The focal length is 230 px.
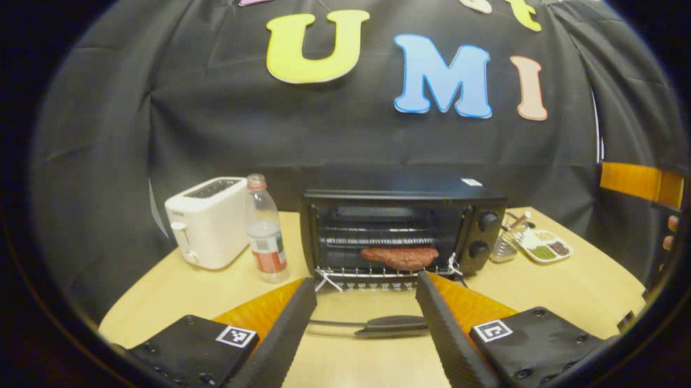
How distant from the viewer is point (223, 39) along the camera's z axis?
1.717ft

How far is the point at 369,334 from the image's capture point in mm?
263

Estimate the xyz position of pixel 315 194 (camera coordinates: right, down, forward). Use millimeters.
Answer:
(-47, 1, 344)

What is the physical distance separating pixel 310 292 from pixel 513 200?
0.889 metres

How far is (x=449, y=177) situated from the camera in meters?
0.434

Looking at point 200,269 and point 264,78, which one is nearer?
point 200,269

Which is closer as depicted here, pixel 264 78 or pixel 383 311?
pixel 383 311

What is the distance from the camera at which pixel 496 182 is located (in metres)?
0.673

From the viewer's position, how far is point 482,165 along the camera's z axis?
0.656 m

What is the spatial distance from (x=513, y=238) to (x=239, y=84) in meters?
0.928

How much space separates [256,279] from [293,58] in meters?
0.690

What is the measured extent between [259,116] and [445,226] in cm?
61.7

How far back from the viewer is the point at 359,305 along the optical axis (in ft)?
1.114

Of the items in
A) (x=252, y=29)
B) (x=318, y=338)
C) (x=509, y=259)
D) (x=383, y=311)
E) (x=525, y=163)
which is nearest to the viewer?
(x=318, y=338)

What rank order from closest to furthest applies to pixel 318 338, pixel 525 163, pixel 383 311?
pixel 318 338 → pixel 383 311 → pixel 525 163

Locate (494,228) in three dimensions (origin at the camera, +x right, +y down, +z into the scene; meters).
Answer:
(0.253, 0.072, 0.317)

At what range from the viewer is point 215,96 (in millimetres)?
584

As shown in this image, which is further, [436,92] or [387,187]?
[436,92]

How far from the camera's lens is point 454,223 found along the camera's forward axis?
374mm

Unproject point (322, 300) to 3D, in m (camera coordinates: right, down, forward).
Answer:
(-0.043, 0.215, 0.352)

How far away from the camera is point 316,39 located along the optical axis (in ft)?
1.775

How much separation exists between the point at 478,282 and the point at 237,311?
433 millimetres

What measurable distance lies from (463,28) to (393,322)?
98.9 cm
